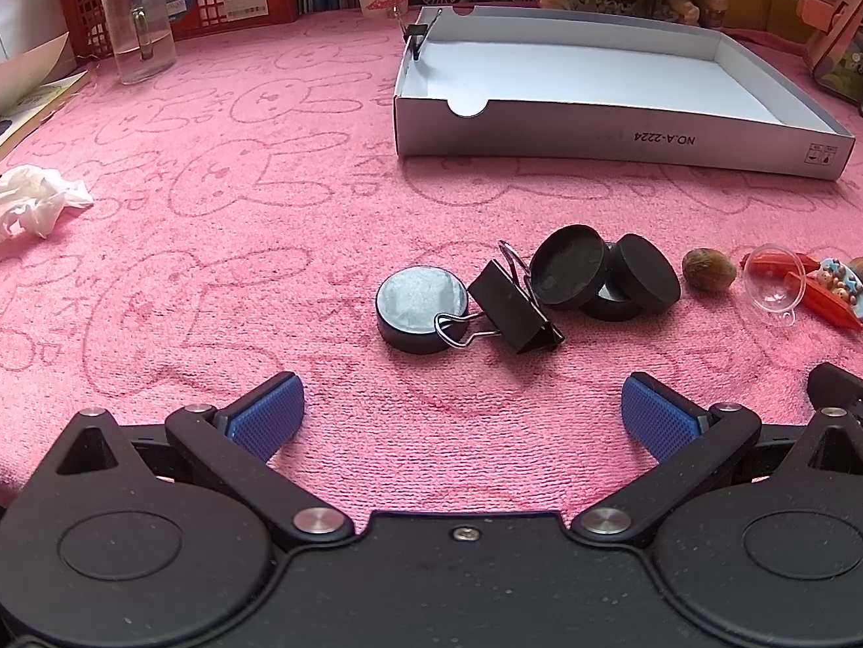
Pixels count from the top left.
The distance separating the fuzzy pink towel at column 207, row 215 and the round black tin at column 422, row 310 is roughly 138 millimeters.
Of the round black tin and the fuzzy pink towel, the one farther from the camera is the fuzzy pink towel.
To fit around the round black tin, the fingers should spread 32 millimeters.
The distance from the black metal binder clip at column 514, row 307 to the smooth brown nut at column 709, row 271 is 86 millimeters.
